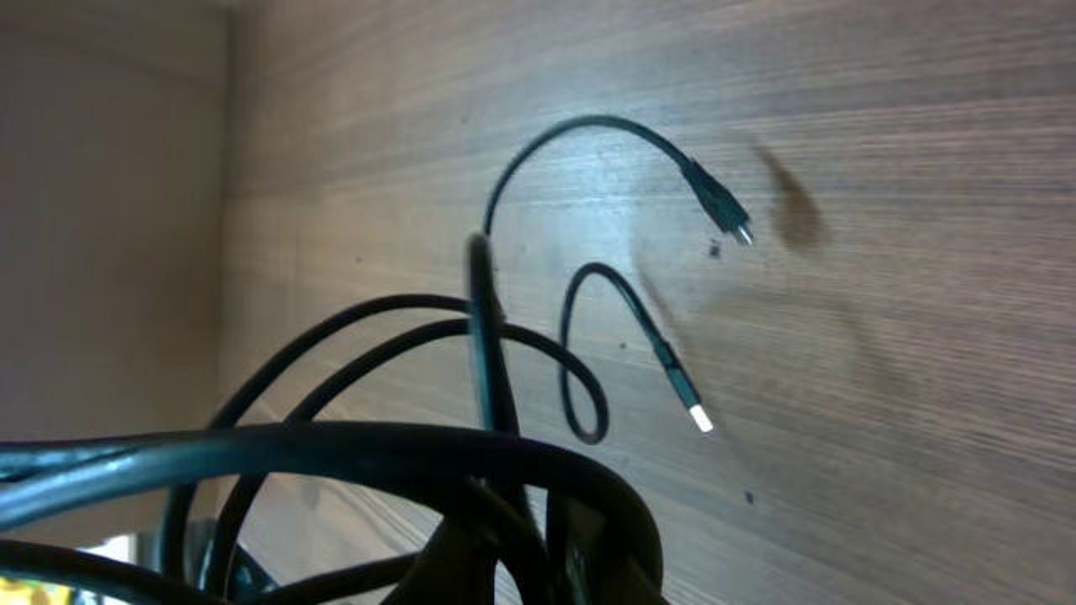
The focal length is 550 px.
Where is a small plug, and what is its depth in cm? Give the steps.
Location: (718, 202)
Edge pixels: (688, 165), (752, 245)
Apparent size = √((752 - 688)² + (245 - 165)²) = 102 px
Physical size ≈ 6.2 cm
Depth = focal length × physical size / apparent size = 550 × 6.2 / 102 = 33.4 cm
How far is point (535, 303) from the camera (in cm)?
40.9
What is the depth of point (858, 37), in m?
0.266
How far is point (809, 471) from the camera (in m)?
0.287
